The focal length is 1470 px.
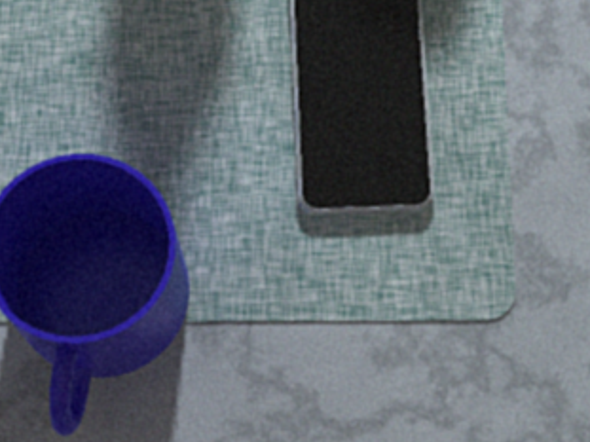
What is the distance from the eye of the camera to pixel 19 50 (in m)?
0.807

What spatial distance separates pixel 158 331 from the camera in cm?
71.8

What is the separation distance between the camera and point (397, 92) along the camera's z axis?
0.790 meters

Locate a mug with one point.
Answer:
(86, 272)

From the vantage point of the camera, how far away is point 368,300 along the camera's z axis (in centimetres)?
76.6

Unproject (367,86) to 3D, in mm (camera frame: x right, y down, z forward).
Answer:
(39, -73, 791)

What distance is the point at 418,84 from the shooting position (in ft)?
2.596

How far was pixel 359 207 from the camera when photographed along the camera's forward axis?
77.2cm

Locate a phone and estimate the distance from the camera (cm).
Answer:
(359, 84), 79.1 cm

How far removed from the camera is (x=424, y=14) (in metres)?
0.812

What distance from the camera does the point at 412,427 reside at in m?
0.749
